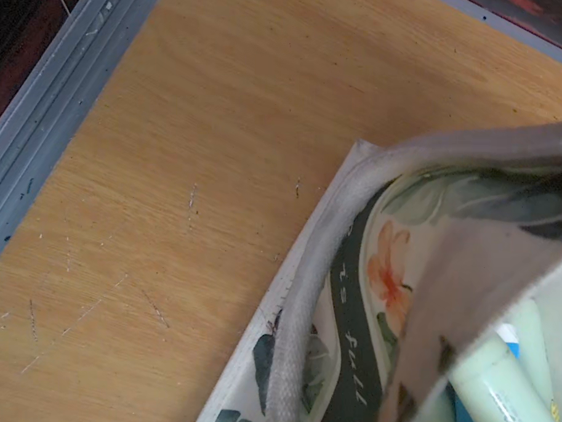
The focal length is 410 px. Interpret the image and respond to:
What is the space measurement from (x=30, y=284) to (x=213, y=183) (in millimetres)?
141

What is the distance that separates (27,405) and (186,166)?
186 millimetres

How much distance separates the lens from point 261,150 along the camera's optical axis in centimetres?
37.0

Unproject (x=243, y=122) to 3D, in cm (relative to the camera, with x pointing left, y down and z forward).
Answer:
(2.8, -7.1, 37.6)

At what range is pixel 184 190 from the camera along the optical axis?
0.354 meters

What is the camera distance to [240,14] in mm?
411

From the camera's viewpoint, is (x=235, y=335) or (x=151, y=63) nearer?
(x=235, y=335)

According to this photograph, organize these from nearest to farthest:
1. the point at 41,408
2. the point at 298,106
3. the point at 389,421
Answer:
1. the point at 389,421
2. the point at 41,408
3. the point at 298,106

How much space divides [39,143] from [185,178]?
0.124m

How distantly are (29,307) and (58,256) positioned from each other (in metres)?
0.036

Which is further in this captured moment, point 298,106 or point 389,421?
point 298,106

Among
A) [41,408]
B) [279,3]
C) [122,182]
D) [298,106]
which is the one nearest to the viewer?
[41,408]

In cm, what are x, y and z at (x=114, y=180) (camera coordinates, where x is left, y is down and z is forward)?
(12.4, -2.1, 35.5)

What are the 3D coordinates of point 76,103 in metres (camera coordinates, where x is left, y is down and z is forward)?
(0.165, -0.083, 0.393)

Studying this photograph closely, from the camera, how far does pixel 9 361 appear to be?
31.2 cm

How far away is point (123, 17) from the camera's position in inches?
16.61

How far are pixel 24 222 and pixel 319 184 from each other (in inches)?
8.70

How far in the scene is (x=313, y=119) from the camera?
383mm

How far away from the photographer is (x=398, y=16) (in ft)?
1.392

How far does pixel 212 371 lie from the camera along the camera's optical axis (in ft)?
1.030

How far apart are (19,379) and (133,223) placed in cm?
11.8

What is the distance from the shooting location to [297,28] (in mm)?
412
